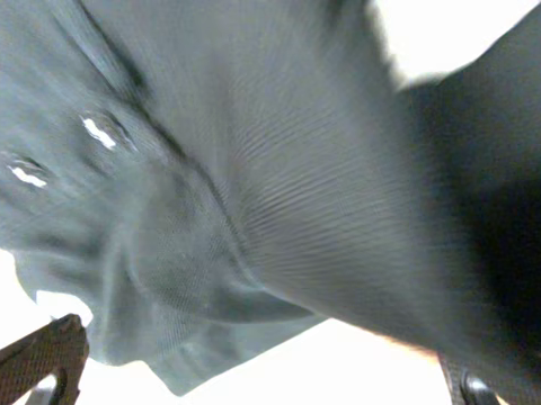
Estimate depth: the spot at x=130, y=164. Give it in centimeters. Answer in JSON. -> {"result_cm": 16.7}
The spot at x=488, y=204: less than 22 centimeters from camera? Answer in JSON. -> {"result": true}
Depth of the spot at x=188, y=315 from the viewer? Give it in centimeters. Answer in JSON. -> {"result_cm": 17.4}
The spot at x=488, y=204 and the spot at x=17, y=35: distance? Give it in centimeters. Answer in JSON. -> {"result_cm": 21.2}
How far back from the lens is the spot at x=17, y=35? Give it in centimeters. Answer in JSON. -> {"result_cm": 16.7}
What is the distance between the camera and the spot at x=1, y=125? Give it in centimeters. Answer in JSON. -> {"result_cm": 18.6}
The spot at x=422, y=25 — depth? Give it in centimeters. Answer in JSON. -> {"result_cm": 11.7}
